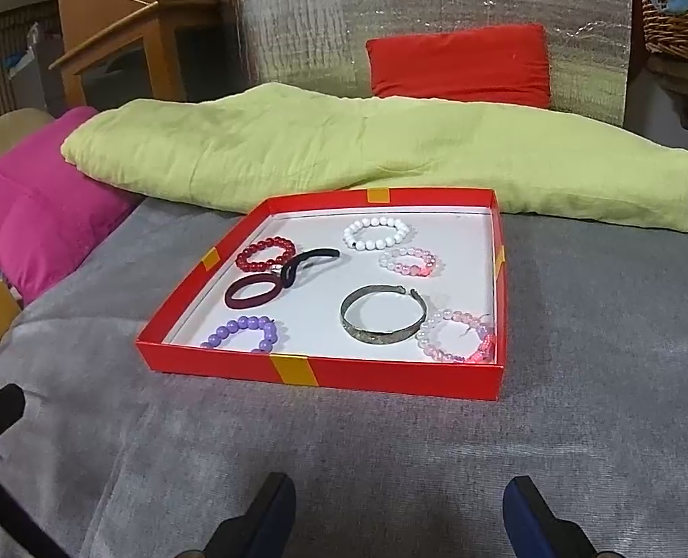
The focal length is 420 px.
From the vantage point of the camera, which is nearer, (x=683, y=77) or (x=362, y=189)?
(x=362, y=189)

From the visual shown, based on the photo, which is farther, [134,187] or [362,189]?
[134,187]

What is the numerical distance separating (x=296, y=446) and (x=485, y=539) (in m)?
0.117

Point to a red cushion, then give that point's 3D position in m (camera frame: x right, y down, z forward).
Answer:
(460, 64), at (0.238, -0.502, 0.825)

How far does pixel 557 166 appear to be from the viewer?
41.3 cm

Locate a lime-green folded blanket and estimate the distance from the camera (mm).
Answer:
(376, 158), 479 mm

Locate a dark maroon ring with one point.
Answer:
(253,292)

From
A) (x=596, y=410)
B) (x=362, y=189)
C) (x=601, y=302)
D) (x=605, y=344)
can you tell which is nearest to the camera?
(x=596, y=410)

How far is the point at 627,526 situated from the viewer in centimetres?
14.1

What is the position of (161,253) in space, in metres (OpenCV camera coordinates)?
(-0.231, -0.042, 0.493)

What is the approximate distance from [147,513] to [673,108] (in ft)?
4.075

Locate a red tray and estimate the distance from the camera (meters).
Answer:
(322, 370), 0.248 meters

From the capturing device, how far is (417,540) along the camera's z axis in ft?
0.537

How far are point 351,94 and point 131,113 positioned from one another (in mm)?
608

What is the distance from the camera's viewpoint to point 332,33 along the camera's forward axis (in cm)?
94.6

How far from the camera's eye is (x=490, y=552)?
0.494ft

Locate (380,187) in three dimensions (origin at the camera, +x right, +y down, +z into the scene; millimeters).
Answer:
(41, -110, 481)

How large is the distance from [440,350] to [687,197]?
1.270 ft

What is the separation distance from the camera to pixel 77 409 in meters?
0.281

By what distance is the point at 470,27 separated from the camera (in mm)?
835

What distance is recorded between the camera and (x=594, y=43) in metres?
0.725

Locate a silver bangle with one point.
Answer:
[384, 315]
